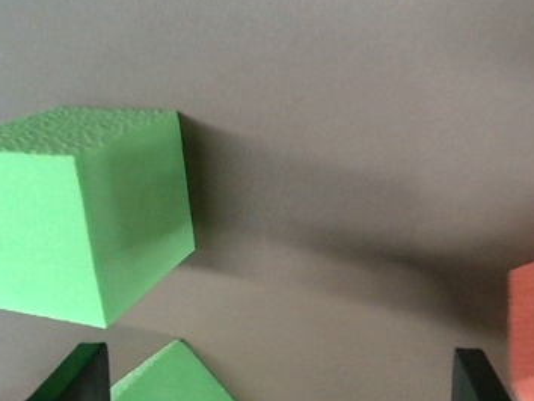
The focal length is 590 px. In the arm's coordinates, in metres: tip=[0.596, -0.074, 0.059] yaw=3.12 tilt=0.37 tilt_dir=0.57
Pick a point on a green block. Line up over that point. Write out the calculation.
Green block: pixel (67, 202)
Where the gripper would land: (344, 268)
Error right in the image ≈ -0.072 m
Error up in the image ≈ 0.042 m
Image right, in the arm's axes = (cos(yaw), sin(yaw)) = (cos(3.12), sin(3.12)) = (-1.000, 0.022)
Image up, in the arm's axes = (-sin(yaw), cos(yaw)) = (-0.022, -1.000)
Move = error right · image right + error up · image up = -0.072 · (-1.000, 0.022) + 0.042 · (-0.022, -1.000) = (0.071, -0.044) m
Target = tip + move = (0.596, -0.074) + (0.071, -0.044) = (0.667, -0.118) m
Distance to move = √(0.071² + (-0.044)²) = 0.084 m
Lined up already (within 0.02 m)? 0.084 ≥ 0.02, so no
